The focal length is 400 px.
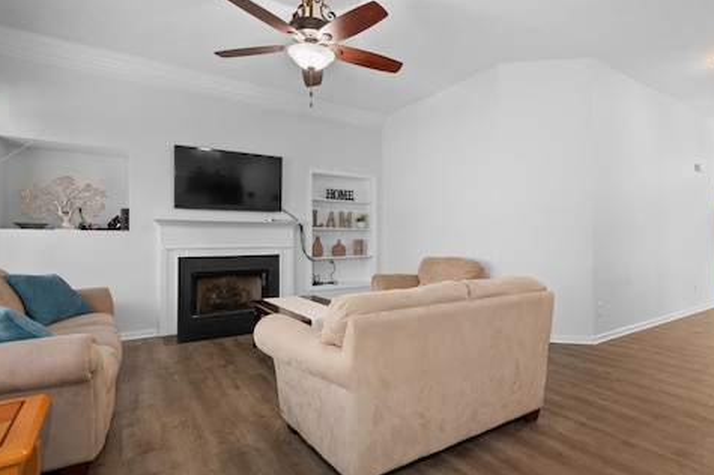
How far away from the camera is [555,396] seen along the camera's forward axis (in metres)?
2.70

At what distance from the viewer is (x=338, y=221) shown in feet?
19.7

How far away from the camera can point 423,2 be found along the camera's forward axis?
3.19 meters

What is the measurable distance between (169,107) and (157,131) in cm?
31

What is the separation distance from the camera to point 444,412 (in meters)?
1.91

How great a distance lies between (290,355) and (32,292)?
97.2 inches

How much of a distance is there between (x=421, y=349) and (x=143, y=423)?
6.06ft

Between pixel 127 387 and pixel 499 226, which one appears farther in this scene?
pixel 499 226

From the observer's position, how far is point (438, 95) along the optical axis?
5181mm

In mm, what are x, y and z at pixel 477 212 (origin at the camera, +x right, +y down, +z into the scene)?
(1457, -294, 4608)

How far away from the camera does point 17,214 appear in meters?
4.34

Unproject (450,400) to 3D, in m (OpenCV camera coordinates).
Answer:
(0.47, 0.81, 1.92)

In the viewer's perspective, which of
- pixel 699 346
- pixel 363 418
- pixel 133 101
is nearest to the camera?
pixel 363 418

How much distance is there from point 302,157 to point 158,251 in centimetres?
214

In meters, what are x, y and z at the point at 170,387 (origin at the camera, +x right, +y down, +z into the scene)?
(-1.39, 1.14, 3.13)

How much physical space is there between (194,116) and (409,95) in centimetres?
268

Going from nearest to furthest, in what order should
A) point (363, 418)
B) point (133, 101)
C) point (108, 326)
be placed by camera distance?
point (363, 418) < point (108, 326) < point (133, 101)

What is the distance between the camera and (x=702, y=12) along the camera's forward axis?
3.13 meters

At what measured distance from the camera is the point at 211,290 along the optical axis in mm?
4911

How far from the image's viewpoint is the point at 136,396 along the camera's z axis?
2952 millimetres

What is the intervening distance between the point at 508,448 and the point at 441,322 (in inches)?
34.2

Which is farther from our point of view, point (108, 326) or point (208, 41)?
point (208, 41)

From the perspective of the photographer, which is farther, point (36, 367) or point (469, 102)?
point (469, 102)
